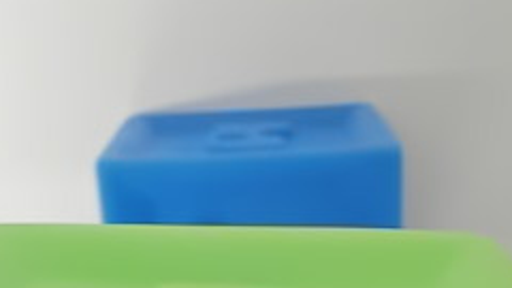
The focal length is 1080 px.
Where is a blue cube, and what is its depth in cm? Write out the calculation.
Location: (295, 165)
Endpoints: (99, 165), (400, 165)
Size in pixels = 400 − 99 = 301 px
True size ≈ 5.3 cm
Distance = focal length × true size / size in pixels = 1080 × 5.3 / 301 = 19.0 cm
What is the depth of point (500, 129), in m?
0.24
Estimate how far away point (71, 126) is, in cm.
23.9
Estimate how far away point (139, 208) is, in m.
0.19
